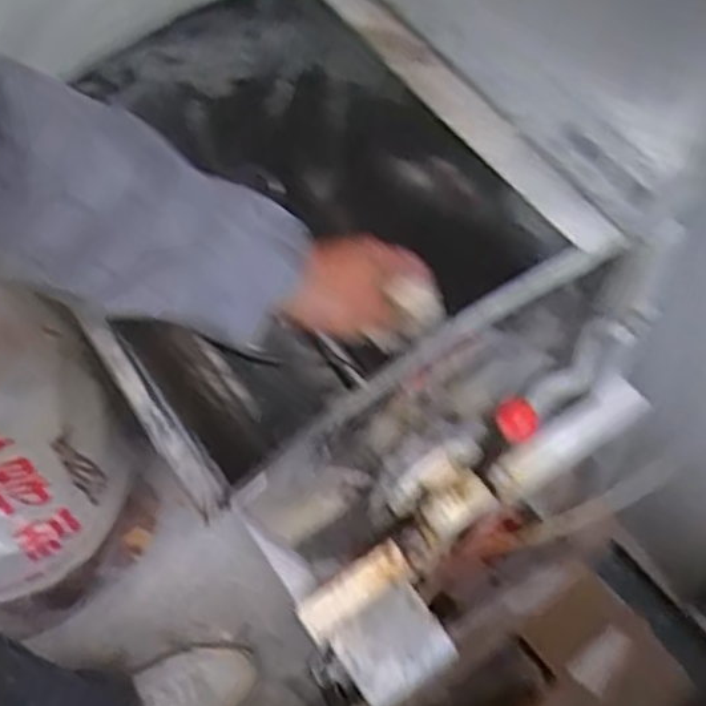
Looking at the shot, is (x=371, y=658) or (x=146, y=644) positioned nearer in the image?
(x=371, y=658)

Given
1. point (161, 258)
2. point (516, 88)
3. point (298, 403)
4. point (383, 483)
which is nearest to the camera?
point (161, 258)

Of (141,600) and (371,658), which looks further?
(141,600)

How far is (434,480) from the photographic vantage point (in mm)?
743

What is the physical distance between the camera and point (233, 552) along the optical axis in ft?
4.189

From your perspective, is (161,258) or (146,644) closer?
(161,258)

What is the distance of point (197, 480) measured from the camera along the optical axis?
0.561 meters

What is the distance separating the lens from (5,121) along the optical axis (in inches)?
17.18

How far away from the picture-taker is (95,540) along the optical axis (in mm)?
1066

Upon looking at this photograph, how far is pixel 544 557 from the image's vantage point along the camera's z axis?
1.006m

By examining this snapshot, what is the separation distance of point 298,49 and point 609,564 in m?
0.819

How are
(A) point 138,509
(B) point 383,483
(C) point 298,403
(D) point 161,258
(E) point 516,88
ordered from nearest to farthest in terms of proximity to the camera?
(D) point 161,258 < (E) point 516,88 < (B) point 383,483 < (C) point 298,403 < (A) point 138,509

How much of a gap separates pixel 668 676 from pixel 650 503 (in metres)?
0.236

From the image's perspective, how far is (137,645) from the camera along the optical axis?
4.036ft

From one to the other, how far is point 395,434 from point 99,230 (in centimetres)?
34.0

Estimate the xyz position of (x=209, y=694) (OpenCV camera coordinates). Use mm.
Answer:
(-193, 460, 1149)

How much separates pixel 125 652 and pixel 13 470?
1.370ft

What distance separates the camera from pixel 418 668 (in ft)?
2.468

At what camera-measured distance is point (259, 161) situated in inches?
33.27

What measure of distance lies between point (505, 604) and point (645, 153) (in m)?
0.590

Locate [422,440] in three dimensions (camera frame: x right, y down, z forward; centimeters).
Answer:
(5.9, 7.5, 73.6)

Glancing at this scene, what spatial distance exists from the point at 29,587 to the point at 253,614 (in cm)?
32.8

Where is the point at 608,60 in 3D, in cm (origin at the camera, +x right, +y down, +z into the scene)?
(17.4, -19.9, 59.4)
